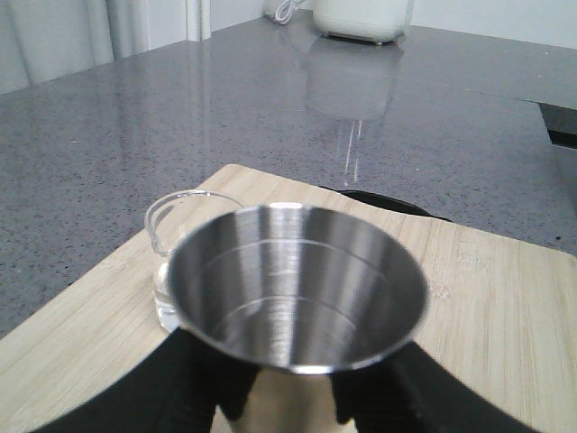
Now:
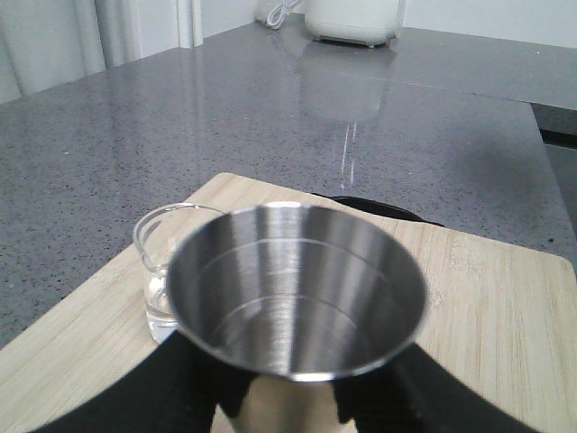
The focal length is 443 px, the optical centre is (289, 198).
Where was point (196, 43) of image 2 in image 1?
[204, 37]
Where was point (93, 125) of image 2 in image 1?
[100, 115]
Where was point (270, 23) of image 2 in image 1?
[277, 18]
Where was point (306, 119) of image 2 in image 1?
[314, 114]
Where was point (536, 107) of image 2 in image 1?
[544, 107]
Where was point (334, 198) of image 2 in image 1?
[342, 191]
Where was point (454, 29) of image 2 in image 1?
[462, 28]
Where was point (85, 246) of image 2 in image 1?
[92, 234]
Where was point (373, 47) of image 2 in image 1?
[381, 44]
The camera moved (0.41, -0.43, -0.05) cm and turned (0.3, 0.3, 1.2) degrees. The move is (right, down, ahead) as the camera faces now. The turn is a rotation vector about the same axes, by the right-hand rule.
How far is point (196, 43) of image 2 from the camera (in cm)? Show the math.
In image 1: (204, 37)
Lens distortion: small
Corrected for the turn = (204, 37) rotated by (-0.3, -0.3, -1.2) degrees = (198, 41)
Disparity in x = 198 - 196 = 2 px, too small to triangulate
Estimated depth ≈ 88.8 cm
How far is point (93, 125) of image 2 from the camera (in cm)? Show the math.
In image 1: (100, 115)
Lens distortion: small
Corrected for the turn = (100, 115) rotated by (-0.3, -0.3, -1.2) degrees = (96, 121)
Disparity in y = 121 - 125 = -4 px, too small to triangulate
Estimated depth ≈ 50.6 cm
